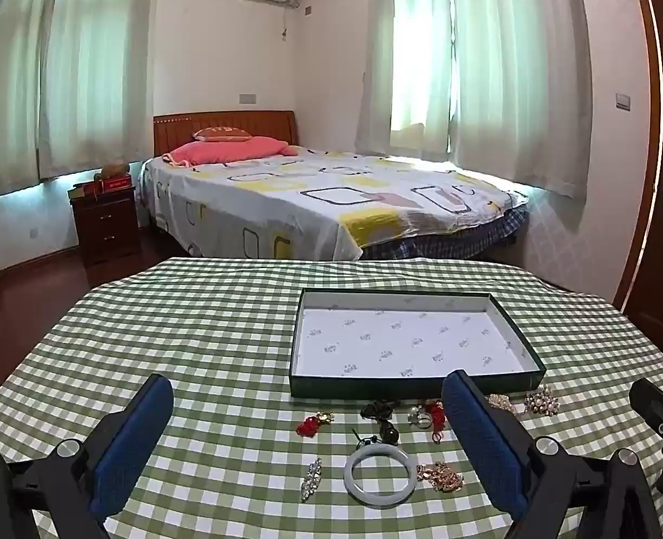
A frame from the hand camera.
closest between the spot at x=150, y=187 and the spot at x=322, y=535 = spot at x=322, y=535
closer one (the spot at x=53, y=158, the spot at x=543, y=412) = spot at x=543, y=412
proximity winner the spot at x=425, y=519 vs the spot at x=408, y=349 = spot at x=425, y=519
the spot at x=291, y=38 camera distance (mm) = 2677
